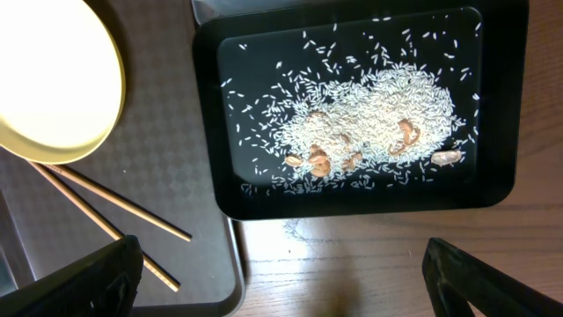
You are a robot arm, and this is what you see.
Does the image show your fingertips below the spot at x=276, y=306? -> no
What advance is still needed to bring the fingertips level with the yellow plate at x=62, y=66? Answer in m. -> 0.240 m
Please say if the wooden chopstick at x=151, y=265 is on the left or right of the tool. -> left
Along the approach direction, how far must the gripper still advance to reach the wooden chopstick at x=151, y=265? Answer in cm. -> 18.9 cm
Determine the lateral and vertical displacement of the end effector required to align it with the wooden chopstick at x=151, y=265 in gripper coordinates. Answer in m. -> 0.157 m left, 0.194 m down
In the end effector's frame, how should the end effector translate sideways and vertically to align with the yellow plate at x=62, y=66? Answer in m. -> 0.233 m left, 0.034 m up
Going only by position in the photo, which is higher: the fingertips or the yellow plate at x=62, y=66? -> the yellow plate at x=62, y=66
